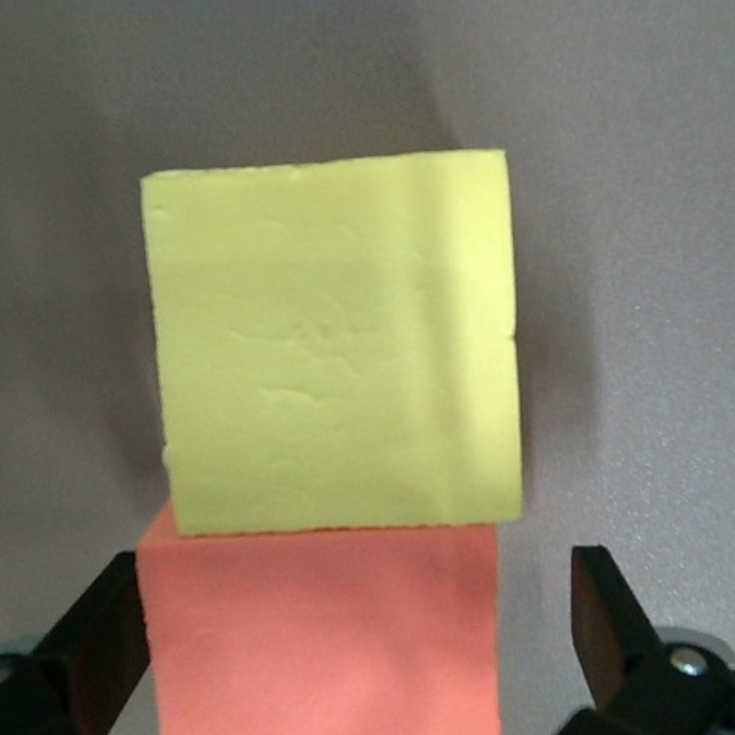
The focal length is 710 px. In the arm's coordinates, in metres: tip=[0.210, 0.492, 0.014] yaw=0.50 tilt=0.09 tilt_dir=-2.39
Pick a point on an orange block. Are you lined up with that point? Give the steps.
Orange block: at (321, 628)
Going straight down, the gripper lands at: (365, 557)
Gap right in the picture ≈ -0.003 m
Gap up in the picture ≈ 0.006 m (measured in the arm's xy plane; from this camera angle, the point appears below the landing spot)
Picture right, in the arm's axes = (cos(yaw), sin(yaw)) = (cos(0.50), sin(0.50)) = (0.878, 0.479)
Picture up, in the arm's axes = (-sin(yaw), cos(yaw)) = (-0.479, 0.878)
Move = gap right · picture right + gap up · picture up = -0.003 · (0.878, 0.479) + 0.006 · (-0.479, 0.878) = (-0.006, 0.004) m
New position = tip + move = (0.210, 0.492) + (-0.006, 0.004) = (0.204, 0.496) m
Distance to move = √((-0.006)² + 0.004²) = 0.007 m
Lined up (within 0.02 m)? 0.007 < 0.02, so yes
